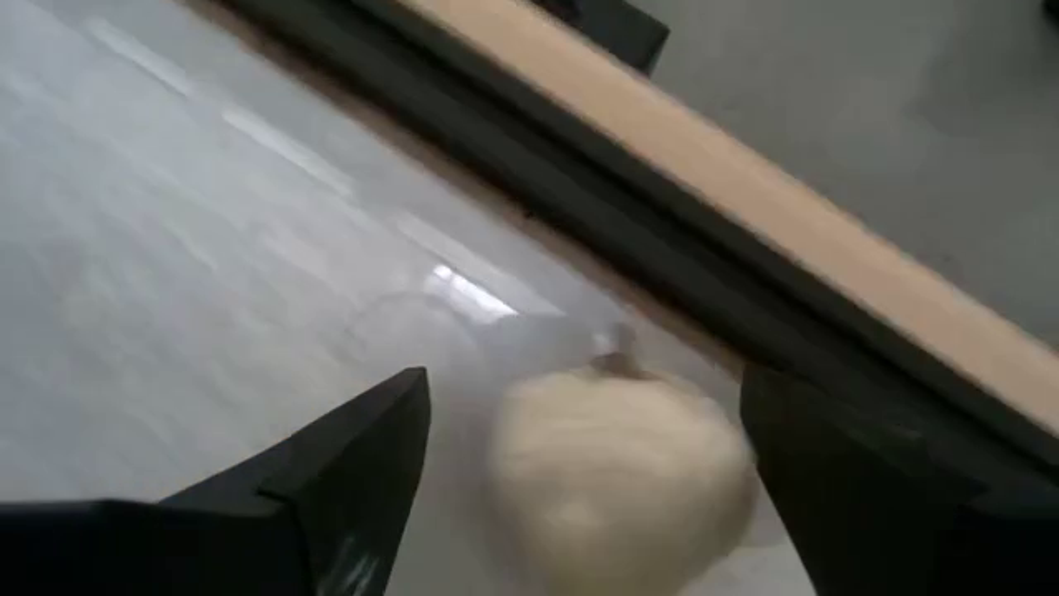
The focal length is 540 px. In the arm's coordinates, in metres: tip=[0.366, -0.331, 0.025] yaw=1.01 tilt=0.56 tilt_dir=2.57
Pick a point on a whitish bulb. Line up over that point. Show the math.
Whitish bulb: at (616, 472)
Spot straight below the gripper: (586, 391)
Gap right in the image ≈ 0.005 m
Gap up in the image ≈ -0.016 m
Image right, in the arm's axes = (cos(yaw), sin(yaw)) = (cos(1.01), sin(1.01)) = (0.532, 0.847)
Image up, in the arm's axes = (-sin(yaw), cos(yaw)) = (-0.847, 0.532)
Move = gap right × image right + gap up × image up = 0.005 × (0.532, 0.847) + (-0.016) × (-0.847, 0.532) = (0.016, -0.004) m
Goal = tip + move = (0.366, -0.331) + (0.016, -0.004) = (0.382, -0.335) m
Length of the move = √(0.016² + (-0.004)²) = 0.016 m
Lined up already (within 0.02 m)? 0.016 < 0.02, so yes
